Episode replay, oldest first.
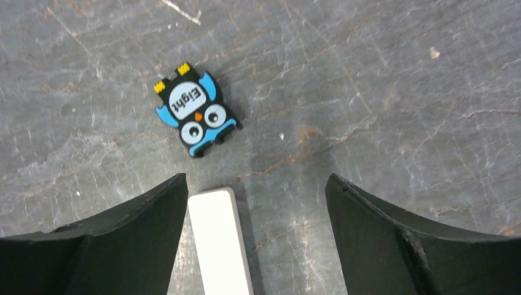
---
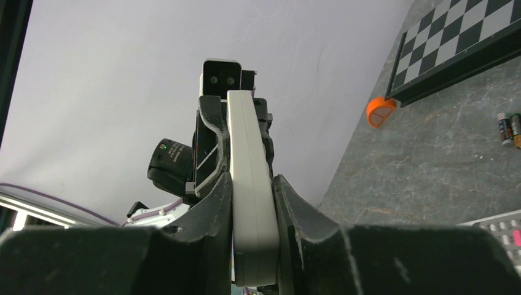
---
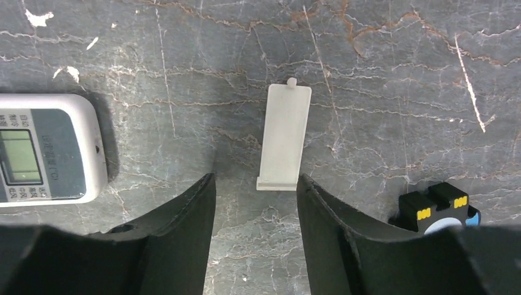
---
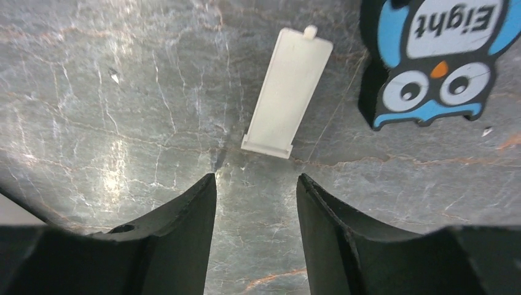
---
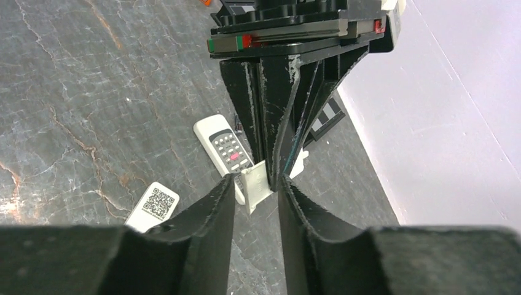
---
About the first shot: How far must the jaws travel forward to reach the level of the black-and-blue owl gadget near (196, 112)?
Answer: Approx. 7.5 cm.
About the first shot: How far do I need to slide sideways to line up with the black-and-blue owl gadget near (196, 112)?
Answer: Left 4.8 cm.
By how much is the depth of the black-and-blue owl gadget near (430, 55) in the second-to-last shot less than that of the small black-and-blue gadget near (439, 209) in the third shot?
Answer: 6.7 cm.
